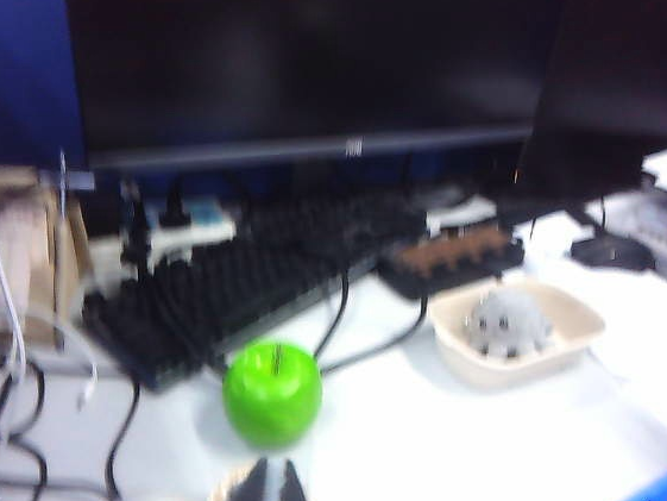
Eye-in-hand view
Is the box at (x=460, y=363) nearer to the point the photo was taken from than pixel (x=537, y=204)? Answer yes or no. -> yes
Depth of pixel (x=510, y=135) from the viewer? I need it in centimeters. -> 79.5 centimeters.
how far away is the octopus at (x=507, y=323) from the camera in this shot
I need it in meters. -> The depth is 0.523 meters.
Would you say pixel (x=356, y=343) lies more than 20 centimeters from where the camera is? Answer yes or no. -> yes
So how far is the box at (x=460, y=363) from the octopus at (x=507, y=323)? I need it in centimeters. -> It's about 6.1 centimeters.
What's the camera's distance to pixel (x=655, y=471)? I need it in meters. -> The camera is 0.456 meters from pixel (x=655, y=471).
